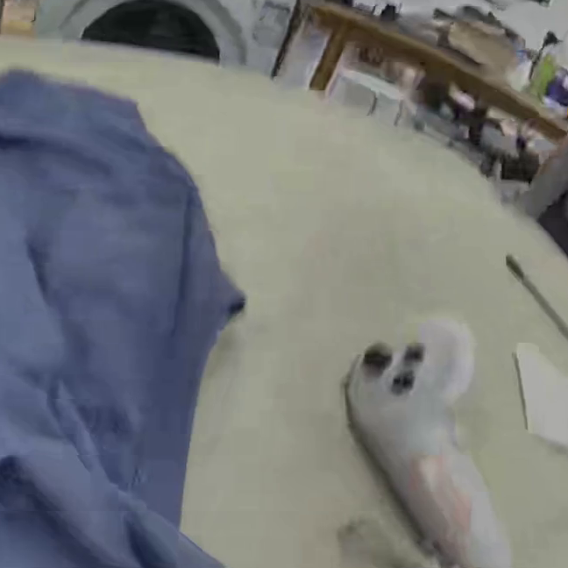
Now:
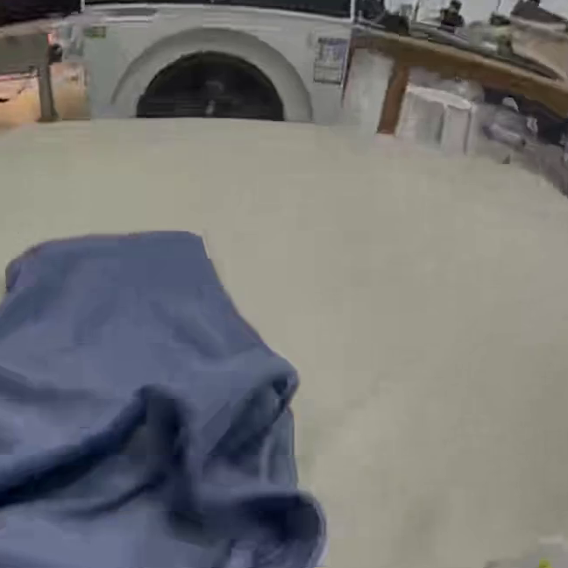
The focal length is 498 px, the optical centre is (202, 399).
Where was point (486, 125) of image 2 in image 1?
[419, 123]
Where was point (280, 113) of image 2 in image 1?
[215, 60]
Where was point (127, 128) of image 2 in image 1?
[73, 47]
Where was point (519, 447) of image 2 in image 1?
[393, 292]
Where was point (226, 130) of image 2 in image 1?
[162, 60]
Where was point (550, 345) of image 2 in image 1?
[432, 243]
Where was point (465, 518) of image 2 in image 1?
[338, 323]
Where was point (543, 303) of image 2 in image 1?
[431, 218]
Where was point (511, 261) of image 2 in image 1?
[406, 187]
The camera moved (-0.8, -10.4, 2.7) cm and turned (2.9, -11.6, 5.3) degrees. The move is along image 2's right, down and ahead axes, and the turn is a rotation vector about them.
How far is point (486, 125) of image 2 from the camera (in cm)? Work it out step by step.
Match in image 1: (419, 123)
Lens distortion: too large to triangulate
Depth by eye ≈ 321.2 cm
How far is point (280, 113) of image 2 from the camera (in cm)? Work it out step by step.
Match in image 1: (215, 60)
Lens distortion: too large to triangulate
Depth by eye ≈ 102.2 cm
